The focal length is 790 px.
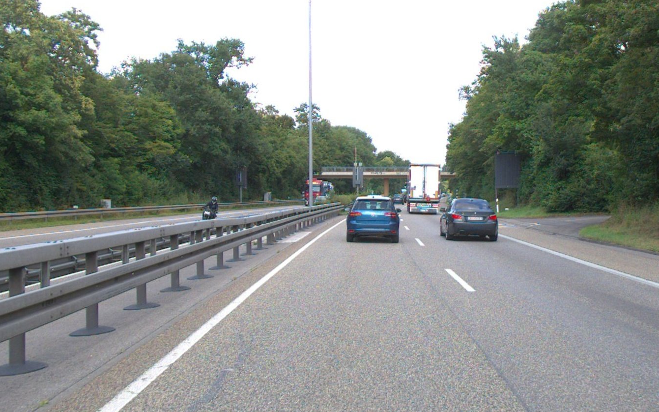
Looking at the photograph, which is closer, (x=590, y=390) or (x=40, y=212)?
(x=590, y=390)

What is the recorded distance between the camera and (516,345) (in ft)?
27.0

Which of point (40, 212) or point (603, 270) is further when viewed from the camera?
point (40, 212)

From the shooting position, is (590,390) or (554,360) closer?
(590,390)

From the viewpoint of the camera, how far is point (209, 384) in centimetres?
657

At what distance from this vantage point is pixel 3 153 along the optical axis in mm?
44576

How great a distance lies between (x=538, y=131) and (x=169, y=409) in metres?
48.4

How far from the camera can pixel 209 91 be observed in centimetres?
8044

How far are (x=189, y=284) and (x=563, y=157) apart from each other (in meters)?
40.0

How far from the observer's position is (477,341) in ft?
27.6

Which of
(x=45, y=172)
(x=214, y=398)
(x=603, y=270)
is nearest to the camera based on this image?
(x=214, y=398)

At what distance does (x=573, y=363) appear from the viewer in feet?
24.3

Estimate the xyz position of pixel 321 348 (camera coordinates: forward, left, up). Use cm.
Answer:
(811, 8, -138)

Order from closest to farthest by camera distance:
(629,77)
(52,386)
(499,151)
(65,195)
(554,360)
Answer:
(52,386)
(554,360)
(629,77)
(65,195)
(499,151)

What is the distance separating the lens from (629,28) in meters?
24.9

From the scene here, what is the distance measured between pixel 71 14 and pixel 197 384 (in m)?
53.9

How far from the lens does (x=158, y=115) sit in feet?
210

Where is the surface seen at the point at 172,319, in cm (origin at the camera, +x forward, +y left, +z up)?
(998, 194, -133)

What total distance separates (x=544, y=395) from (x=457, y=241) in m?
20.6

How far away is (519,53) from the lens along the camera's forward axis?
68.2 m

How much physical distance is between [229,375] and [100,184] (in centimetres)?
5292

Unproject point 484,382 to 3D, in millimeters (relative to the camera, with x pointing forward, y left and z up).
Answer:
(6699, -1317, -1430)

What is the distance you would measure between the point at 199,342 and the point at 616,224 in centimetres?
2934
